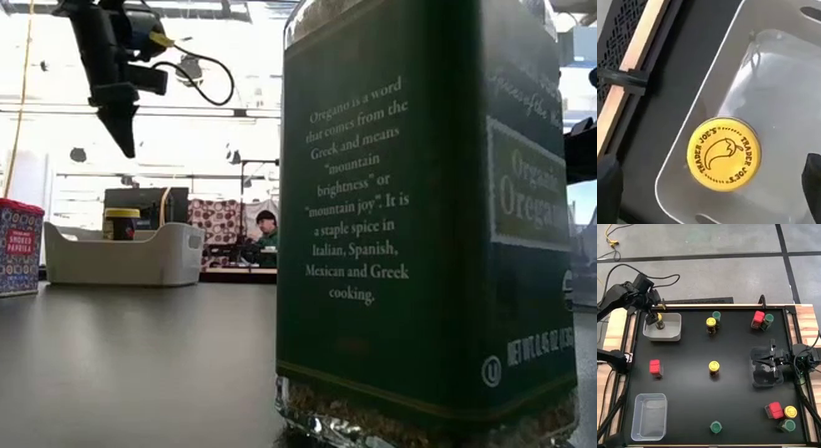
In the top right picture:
> Planning a pinch grasp: is the yellow-lidded jar at (723, 153) narrower than the 11 centimetres finger gap? Return a boolean.
True
